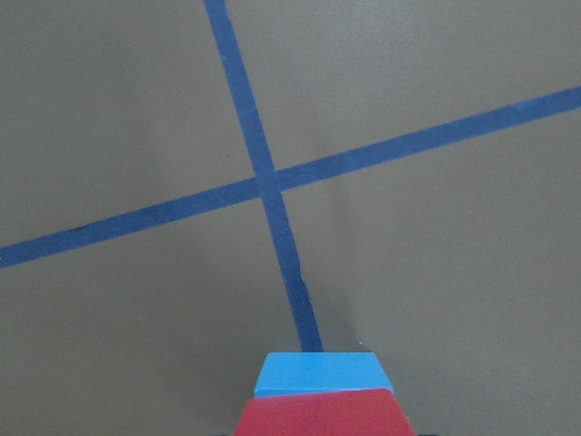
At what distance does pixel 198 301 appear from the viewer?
20.8 centimetres

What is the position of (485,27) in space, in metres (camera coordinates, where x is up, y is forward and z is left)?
(0.091, 0.206, -0.094)

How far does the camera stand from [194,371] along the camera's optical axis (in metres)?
0.207

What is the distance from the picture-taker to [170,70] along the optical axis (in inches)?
8.38

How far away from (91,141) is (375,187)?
5.56 inches

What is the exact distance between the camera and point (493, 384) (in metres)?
0.200

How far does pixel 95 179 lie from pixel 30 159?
0.115 feet

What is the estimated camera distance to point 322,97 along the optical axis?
20.9 cm

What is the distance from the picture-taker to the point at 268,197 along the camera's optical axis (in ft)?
0.683

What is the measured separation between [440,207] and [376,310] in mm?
57

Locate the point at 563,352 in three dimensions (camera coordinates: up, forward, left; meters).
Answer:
(-0.062, 0.199, -0.127)

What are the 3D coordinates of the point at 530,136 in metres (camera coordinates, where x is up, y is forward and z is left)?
(0.038, 0.203, -0.113)

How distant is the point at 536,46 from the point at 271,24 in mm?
128

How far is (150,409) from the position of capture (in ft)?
0.680

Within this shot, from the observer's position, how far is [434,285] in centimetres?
20.3

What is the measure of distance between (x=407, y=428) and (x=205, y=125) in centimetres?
15.6

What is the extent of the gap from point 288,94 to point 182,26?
6.3 centimetres

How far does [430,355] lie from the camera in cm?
20.2
